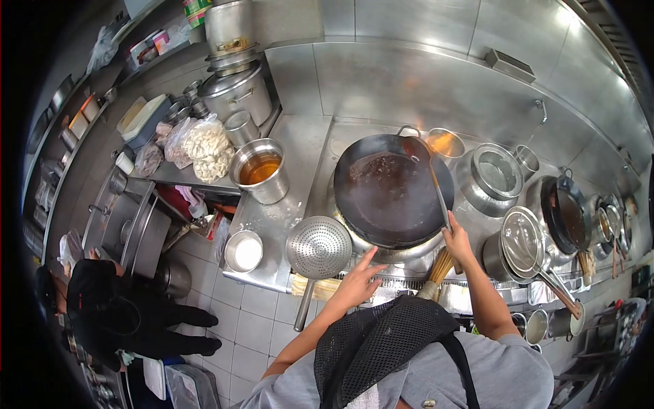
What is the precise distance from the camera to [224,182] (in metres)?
0.874

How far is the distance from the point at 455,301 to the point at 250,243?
758 millimetres

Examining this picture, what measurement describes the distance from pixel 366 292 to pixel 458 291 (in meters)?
0.359

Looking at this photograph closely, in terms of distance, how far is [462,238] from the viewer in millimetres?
502

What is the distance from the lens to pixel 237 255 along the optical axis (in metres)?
0.722

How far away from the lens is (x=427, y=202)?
2.414 feet

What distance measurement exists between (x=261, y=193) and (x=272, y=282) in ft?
1.157

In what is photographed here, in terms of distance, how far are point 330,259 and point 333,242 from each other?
2.68 inches

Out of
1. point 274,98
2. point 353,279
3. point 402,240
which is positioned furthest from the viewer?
point 274,98

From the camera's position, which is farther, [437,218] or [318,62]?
[318,62]

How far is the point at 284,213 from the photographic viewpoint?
843mm

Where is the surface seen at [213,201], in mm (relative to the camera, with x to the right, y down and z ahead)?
(-1089, 8, 1475)

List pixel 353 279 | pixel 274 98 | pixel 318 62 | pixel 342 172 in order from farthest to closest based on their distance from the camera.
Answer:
pixel 274 98, pixel 318 62, pixel 342 172, pixel 353 279

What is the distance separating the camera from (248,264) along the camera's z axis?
69.8 centimetres

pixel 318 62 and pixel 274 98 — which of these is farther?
pixel 274 98

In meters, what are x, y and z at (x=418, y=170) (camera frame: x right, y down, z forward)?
(0.288, -0.122, 0.793)

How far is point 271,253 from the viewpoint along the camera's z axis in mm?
761

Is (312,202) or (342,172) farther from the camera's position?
(312,202)

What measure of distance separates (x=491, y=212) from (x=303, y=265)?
86.1 cm

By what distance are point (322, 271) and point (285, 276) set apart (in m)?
0.139

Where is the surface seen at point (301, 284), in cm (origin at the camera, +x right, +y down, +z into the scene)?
(-16.2, 29.9, 70.1)

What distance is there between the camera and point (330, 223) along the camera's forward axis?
2.566ft

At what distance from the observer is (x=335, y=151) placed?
1054 mm
